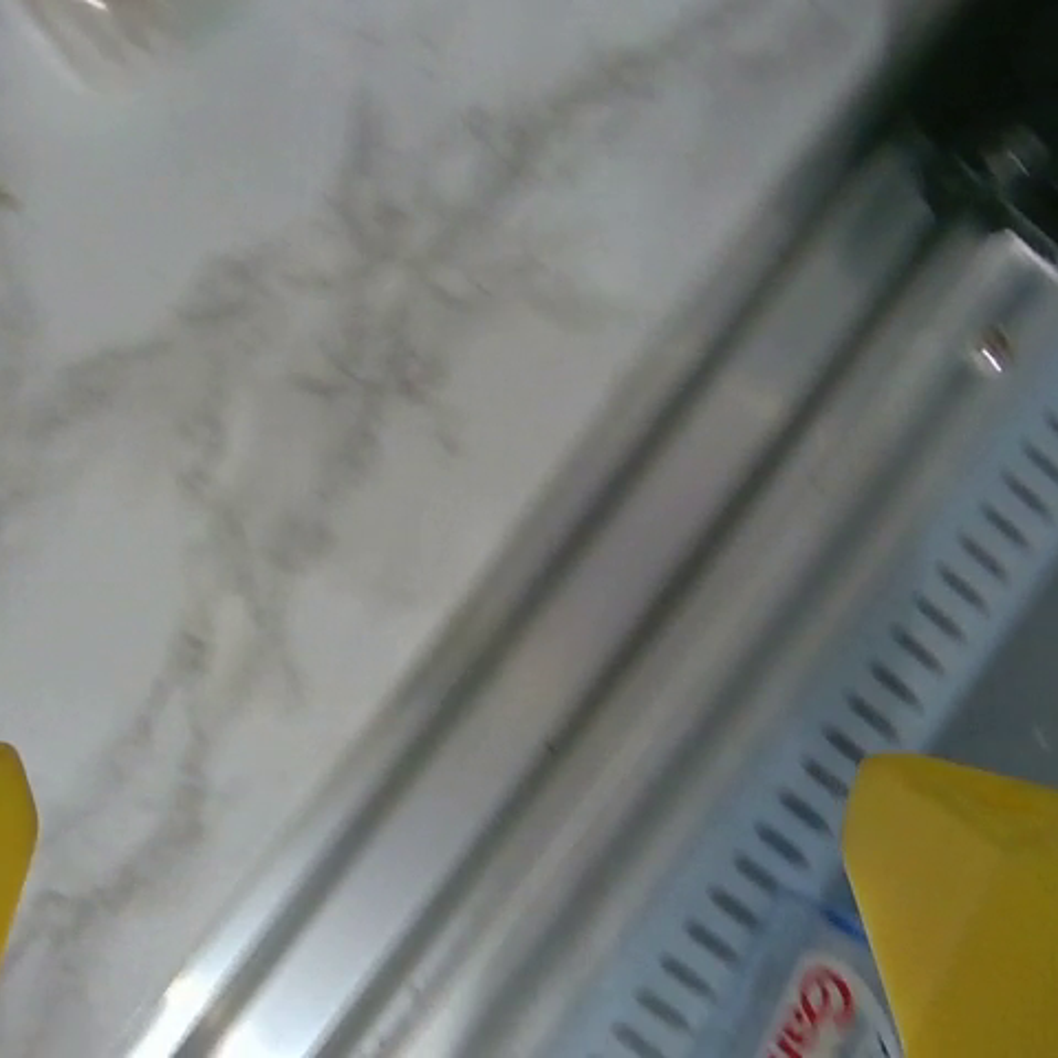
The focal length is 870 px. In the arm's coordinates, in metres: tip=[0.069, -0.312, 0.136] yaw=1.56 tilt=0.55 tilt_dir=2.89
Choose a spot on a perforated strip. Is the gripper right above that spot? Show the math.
Perforated strip: pixel (873, 728)
Going straight down, the gripper lands at: (367, 647)
Gap right in the picture ≈ 0.139 m
Gap up in the picture ≈ -0.023 m
Picture right, in the arm's axes = (cos(yaw), sin(yaw)) = (cos(1.56), sin(1.56)) = (0.011, 1.000)
Picture up, in the arm's axes = (-sin(yaw), cos(yaw)) = (-1.000, 0.011)
Move = gap right × picture right + gap up × picture up = 0.139 × (0.011, 1.000) + (-0.023) × (-1.000, 0.011) = (0.025, 0.139) m
Target = tip + move = (0.069, -0.312) + (0.025, 0.139) = (0.094, -0.173) m
Distance to move = √(0.025² + 0.139²) = 0.141 m
Lined up (within 0.02 m)? 0.141 ≥ 0.02, so no
